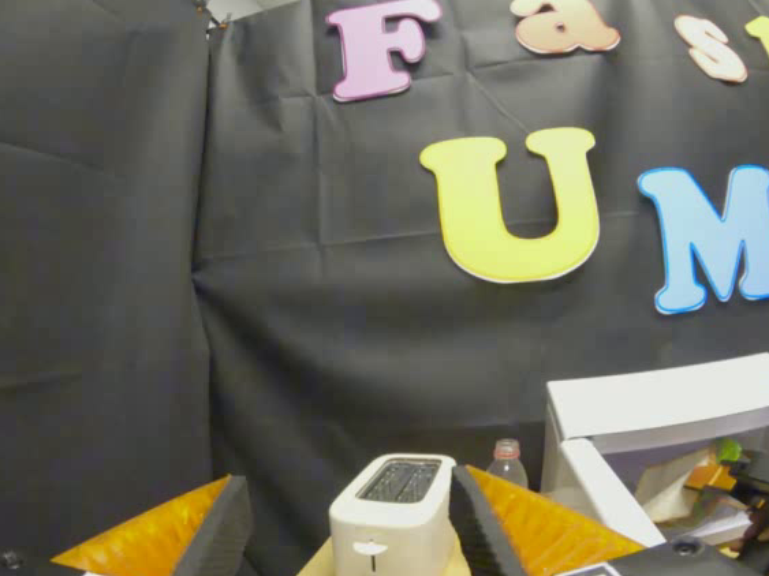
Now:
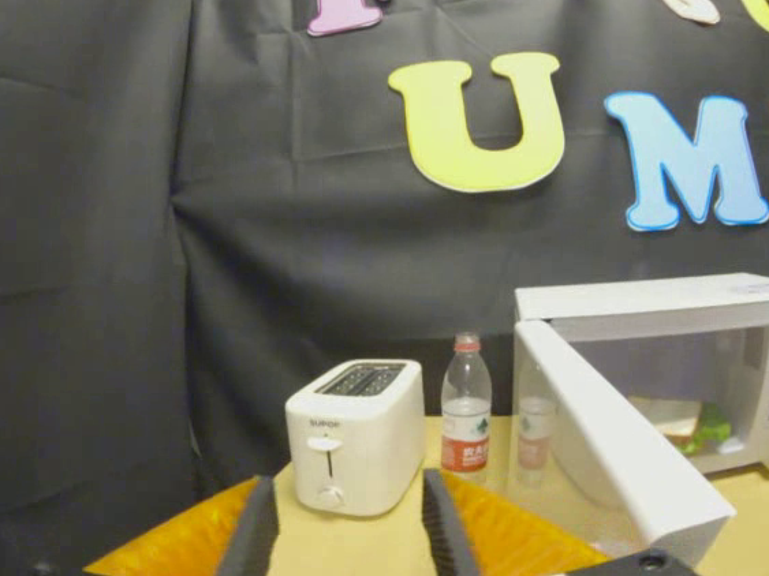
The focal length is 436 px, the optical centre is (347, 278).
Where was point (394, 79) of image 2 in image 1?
[426, 157]
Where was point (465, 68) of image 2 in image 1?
[499, 146]
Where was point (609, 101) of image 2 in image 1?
[642, 179]
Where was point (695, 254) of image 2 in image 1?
[719, 333]
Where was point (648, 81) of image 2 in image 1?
[679, 153]
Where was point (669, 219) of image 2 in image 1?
[696, 300]
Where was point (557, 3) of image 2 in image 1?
[591, 67]
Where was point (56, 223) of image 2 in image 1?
[75, 308]
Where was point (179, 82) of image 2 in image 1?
[199, 147]
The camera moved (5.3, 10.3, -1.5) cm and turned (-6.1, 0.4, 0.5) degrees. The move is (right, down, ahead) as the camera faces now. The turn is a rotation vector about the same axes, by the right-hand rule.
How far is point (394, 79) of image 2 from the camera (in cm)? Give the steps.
Same point in image 1: (426, 157)
Lens distortion: too large to triangulate
Estimated depth: about 83.5 cm
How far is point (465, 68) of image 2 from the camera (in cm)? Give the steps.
Same point in image 1: (499, 146)
Lens distortion: too large to triangulate
Estimated depth: about 79.6 cm
